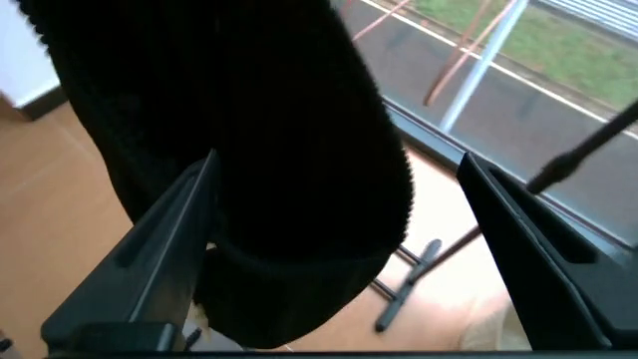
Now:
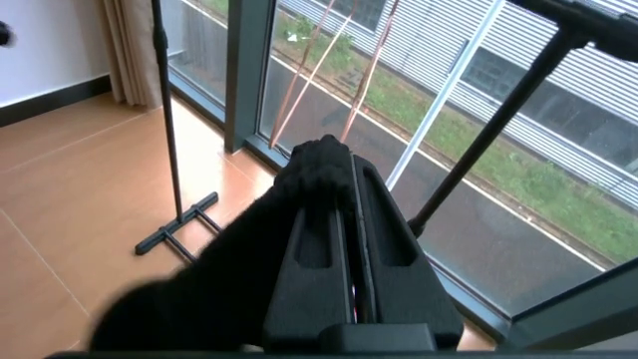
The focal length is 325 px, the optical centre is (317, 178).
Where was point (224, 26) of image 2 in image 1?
out of view
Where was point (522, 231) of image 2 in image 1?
out of view
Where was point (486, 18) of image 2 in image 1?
out of view
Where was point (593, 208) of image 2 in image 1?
out of view
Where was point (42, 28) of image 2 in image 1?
out of view
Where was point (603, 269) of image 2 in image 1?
out of view
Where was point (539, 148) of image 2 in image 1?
out of view
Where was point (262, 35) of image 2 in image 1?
out of view
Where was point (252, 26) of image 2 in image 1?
out of view
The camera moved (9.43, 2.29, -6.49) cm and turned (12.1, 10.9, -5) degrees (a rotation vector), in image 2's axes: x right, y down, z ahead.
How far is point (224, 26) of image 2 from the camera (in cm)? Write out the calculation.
Same point in image 1: out of view, so can't triangulate
Depth by eye: about 142.5 cm
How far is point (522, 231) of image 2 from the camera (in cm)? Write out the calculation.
Same point in image 1: out of view, so can't triangulate
Depth by eye: about 106.8 cm
